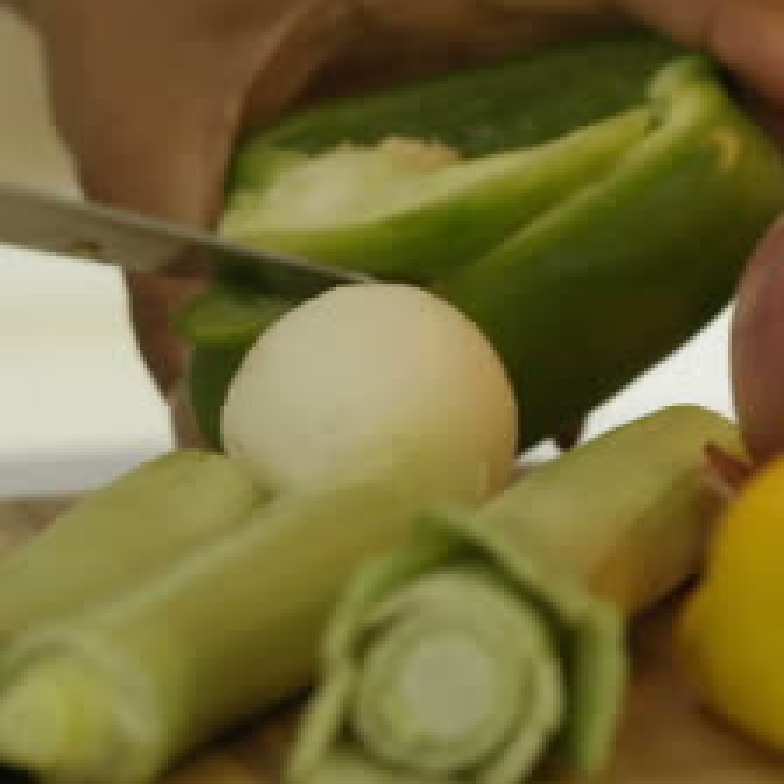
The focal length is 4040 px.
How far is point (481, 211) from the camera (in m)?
0.780
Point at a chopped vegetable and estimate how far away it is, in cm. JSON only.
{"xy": [519, 215], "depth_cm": 78.3}
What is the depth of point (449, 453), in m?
0.670
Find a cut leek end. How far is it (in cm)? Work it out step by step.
Pixel: (456, 673)
Endpoints: (292, 750), (614, 610)
Size in pixels = √((614 − 292)² + (750 − 610)²) = 351 px
Physical size ≈ 4.7 cm
Distance = focal length × physical size / size in pixels = 4040 × 4.7 / 351 = 54.1 cm
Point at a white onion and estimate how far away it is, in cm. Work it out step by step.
Pixel: (376, 397)
Endpoints: (229, 390), (516, 407)
Size in pixels = √((516 − 229)² + (407 − 390)²) = 288 px
Physical size ≈ 4.8 cm
Distance = focal length × physical size / size in pixels = 4040 × 4.8 / 288 = 67.3 cm
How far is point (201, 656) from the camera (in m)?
0.554
